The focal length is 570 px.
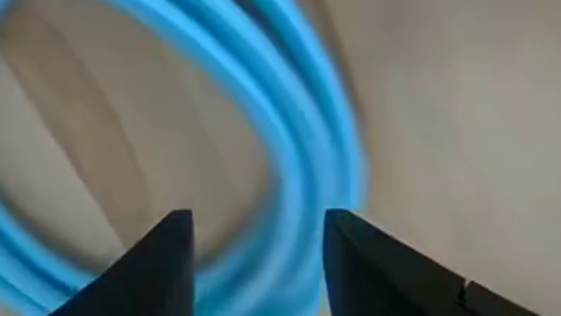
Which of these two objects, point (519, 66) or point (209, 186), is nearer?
point (519, 66)

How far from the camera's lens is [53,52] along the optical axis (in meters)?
0.141

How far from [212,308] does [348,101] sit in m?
0.075

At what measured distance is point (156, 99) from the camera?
0.148 m

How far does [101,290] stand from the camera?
2.82 inches

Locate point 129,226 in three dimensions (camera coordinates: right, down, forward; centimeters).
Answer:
(-4.6, 2.1, 17.1)

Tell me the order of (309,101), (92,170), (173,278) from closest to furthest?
(173,278), (309,101), (92,170)

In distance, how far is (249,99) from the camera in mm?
123

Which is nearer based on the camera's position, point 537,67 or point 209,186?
point 537,67

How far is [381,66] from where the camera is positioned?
13.4 cm

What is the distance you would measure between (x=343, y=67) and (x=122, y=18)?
54mm

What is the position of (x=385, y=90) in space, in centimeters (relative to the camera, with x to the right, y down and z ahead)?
(2.4, -1.6, 13.7)

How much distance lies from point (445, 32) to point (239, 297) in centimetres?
8.9

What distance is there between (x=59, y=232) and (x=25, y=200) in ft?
0.047

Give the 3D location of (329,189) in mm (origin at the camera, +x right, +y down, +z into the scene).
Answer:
(11, 7, 139)

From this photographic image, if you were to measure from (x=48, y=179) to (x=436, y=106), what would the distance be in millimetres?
109

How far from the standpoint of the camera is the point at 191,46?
11.7 centimetres

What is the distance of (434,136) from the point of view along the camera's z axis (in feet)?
0.468

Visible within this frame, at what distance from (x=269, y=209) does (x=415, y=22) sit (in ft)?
0.205

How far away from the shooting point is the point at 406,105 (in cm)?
13.9

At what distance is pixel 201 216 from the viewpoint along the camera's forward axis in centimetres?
16.5

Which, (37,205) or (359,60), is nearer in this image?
(359,60)

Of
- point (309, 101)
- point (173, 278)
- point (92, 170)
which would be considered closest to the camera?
point (173, 278)
